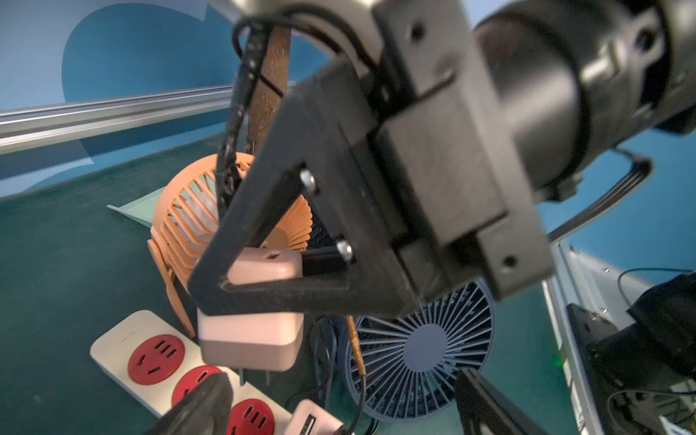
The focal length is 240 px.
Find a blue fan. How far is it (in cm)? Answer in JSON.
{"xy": [417, 349], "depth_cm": 18.6}
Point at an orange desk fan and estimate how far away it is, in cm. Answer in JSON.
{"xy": [185, 221], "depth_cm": 18.1}
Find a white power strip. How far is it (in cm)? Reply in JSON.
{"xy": [112, 349], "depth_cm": 18.9}
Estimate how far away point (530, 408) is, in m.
0.257
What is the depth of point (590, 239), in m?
0.487
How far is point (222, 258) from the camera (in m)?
0.083
